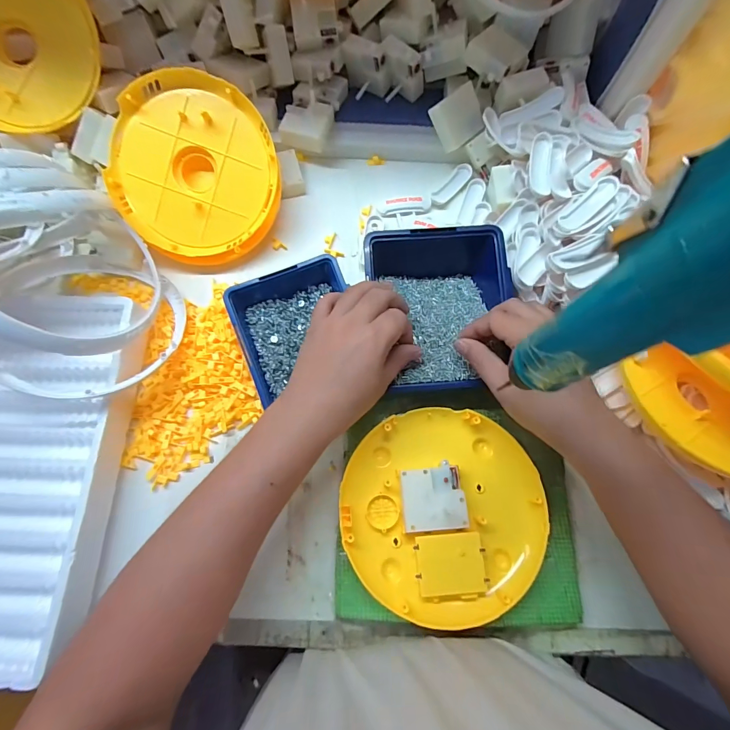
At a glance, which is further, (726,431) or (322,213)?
(322,213)

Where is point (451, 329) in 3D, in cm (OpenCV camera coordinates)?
(9.1, -3.8, 39.0)

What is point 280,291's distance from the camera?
1.336 feet

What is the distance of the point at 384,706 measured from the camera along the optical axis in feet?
0.84

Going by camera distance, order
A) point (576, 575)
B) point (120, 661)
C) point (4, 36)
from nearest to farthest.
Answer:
1. point (120, 661)
2. point (576, 575)
3. point (4, 36)

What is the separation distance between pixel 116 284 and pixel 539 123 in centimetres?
53.0

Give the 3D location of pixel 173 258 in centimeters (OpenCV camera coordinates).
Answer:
(-22.4, -12.4, 42.8)

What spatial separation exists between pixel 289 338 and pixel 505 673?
0.34 m

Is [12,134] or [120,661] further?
[12,134]

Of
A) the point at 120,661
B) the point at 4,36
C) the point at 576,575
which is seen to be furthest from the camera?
the point at 4,36

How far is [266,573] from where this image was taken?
14.33 inches

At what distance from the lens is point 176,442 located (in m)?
0.39

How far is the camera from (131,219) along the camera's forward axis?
1.388 ft

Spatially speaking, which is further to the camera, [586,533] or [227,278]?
[227,278]

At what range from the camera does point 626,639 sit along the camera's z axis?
34.6 centimetres

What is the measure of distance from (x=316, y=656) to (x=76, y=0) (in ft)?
2.34

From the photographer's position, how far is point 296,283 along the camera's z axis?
16.08 inches

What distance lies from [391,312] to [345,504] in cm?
18.1

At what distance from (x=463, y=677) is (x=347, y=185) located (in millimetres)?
524

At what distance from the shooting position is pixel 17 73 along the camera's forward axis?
1.377 feet

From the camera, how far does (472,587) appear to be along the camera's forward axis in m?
0.32

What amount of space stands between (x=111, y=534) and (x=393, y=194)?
0.50 meters

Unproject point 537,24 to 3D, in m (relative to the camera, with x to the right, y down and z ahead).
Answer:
(0.204, -0.404, 0.436)
